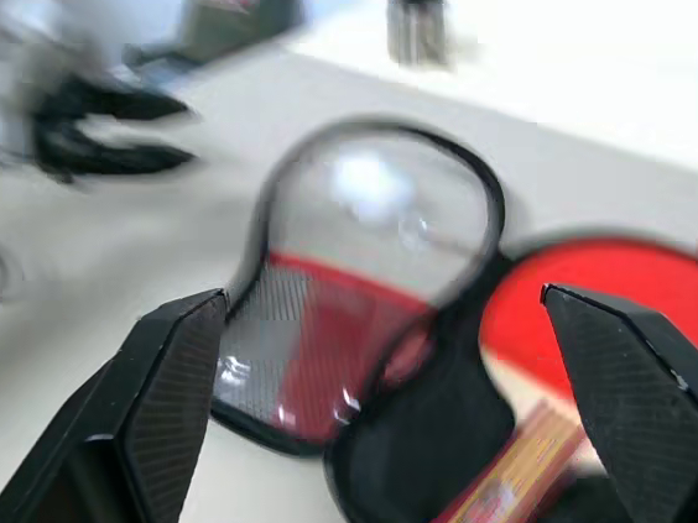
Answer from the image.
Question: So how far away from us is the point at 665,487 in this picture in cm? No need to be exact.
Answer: That's 7 cm.

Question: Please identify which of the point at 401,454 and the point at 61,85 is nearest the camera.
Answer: The point at 401,454 is the nearer one.

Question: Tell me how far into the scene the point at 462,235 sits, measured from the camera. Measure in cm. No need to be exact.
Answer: 36 cm or so.

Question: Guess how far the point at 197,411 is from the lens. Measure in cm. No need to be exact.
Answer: That's 8 cm.

